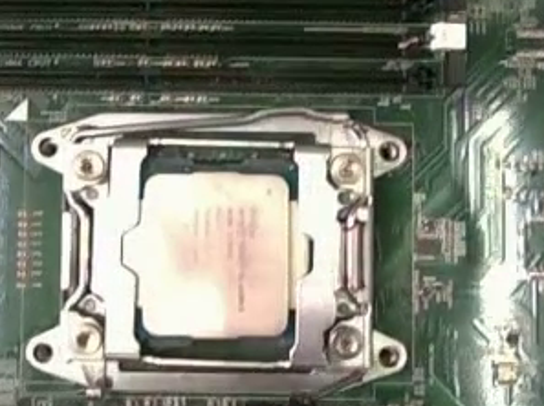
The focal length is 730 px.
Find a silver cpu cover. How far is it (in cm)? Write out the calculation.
Pixel: (218, 227)
Endpoints: (64, 249), (373, 252)
Apparent size = sqrt((373 - 64)**2 + (252 - 249)**2) = 309 px
True size ~ 8.3 cm
Depth = focal length * true size / apparent size = 730 * 8.3 / 309 = 19.6 cm
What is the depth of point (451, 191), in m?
0.20
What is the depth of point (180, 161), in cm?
19.7
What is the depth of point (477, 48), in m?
0.20
